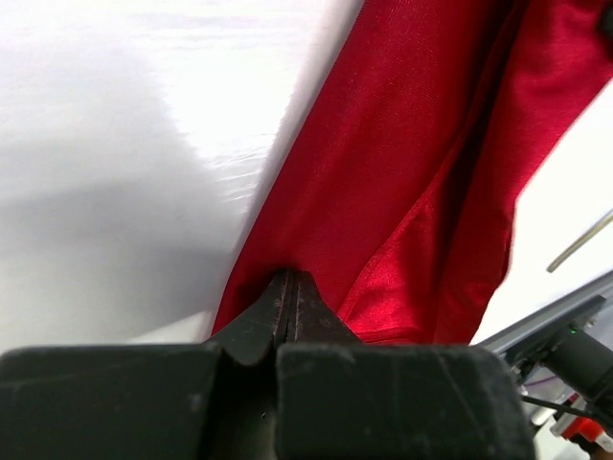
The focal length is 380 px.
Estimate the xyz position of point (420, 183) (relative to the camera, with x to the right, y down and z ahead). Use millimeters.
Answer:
(46, -21, 155)

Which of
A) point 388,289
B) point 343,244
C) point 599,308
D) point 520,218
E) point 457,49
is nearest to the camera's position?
point 457,49

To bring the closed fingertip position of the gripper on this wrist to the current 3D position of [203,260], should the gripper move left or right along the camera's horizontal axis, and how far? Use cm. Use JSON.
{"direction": "left", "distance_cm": 3.0}

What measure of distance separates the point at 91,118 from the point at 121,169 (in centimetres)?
1.4

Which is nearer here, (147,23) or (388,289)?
(147,23)

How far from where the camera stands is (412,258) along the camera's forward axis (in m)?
0.181

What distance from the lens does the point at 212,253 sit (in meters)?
0.127

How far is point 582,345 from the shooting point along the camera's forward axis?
1.392 feet

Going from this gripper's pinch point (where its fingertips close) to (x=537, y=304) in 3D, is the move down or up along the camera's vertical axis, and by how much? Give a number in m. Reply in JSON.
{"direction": "down", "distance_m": 0.052}

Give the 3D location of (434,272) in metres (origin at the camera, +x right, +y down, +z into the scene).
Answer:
(0.065, 0.019, 0.193)

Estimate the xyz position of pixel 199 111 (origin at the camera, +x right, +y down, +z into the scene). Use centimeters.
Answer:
(-2.9, -3.3, 9.9)

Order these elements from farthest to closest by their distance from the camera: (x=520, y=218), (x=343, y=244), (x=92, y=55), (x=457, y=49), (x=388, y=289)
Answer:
1. (x=520, y=218)
2. (x=388, y=289)
3. (x=343, y=244)
4. (x=457, y=49)
5. (x=92, y=55)

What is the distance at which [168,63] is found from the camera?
0.293 ft

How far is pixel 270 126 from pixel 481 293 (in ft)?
0.472

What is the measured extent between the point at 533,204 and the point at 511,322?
164mm

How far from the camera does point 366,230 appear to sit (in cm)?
15.4

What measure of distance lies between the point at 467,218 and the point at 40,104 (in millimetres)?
167

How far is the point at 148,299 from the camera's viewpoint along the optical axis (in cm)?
12.3

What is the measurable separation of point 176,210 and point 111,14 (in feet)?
0.168

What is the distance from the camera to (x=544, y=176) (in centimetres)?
22.5

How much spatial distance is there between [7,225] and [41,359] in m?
0.077

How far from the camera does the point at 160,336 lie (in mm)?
135

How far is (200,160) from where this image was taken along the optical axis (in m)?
0.107

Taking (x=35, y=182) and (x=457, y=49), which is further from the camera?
(x=457, y=49)

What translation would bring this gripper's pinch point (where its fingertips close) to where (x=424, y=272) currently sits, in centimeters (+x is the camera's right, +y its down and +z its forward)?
(6.4, 0.3, 4.0)

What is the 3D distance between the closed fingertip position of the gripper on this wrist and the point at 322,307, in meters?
0.049
